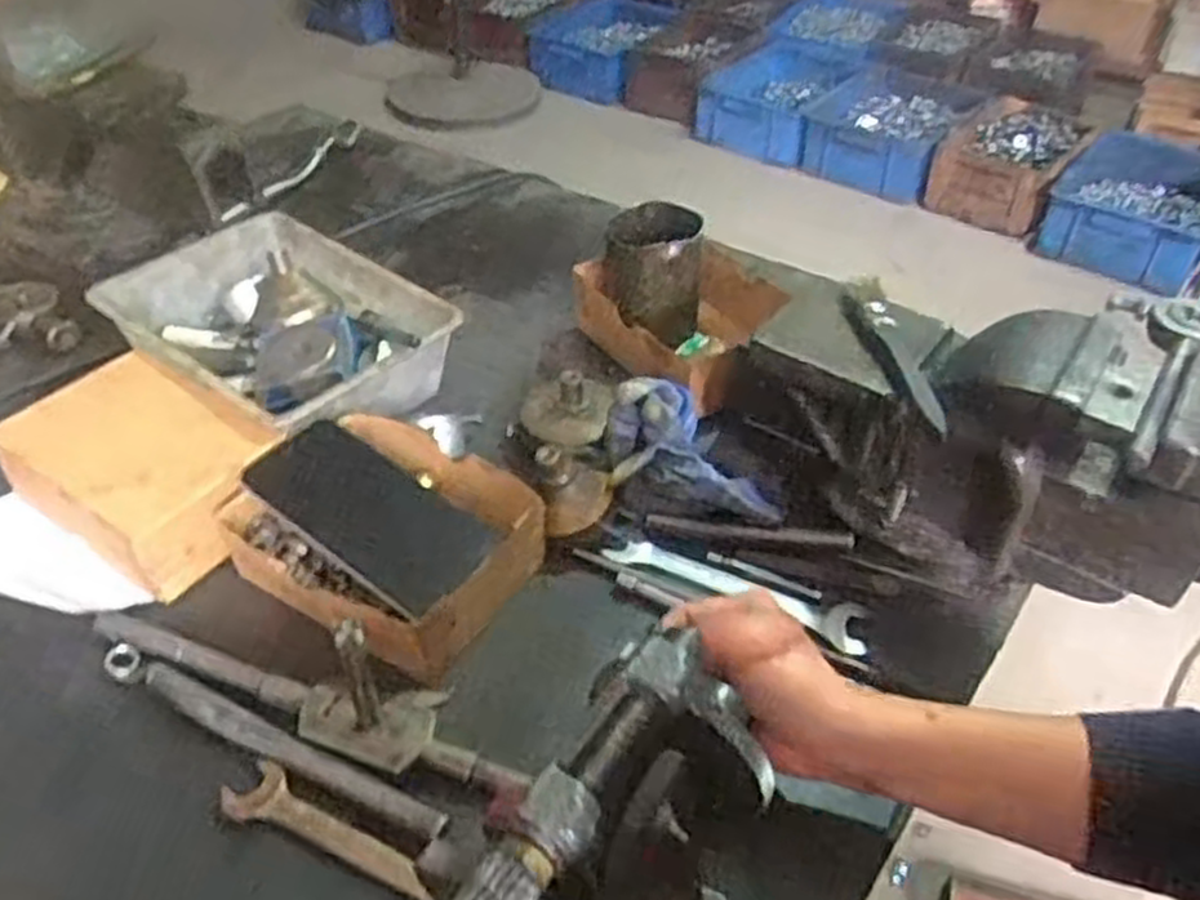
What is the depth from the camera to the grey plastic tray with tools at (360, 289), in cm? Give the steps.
Edge pixels: (151, 260), (421, 405)
Real size across the line of sight: about 23.6 cm
Size in pixels = sqrt((421 - 151)^2 + (405 - 260)^2) = 306 px
Focal length: about 970 px
Distance from the camera = focal length * real size / size in pixels = 970 * 23.6 / 306 = 74.8 cm
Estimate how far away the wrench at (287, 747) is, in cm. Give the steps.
Edge pixels: (106, 653), (439, 834)
Real size across the line of sight: about 20.6 cm
Size in pixels = sqrt((439 - 106)^2 + (834 - 653)^2) = 379 px
Distance from the camera = focal length * real size / size in pixels = 970 * 20.6 / 379 = 52.7 cm
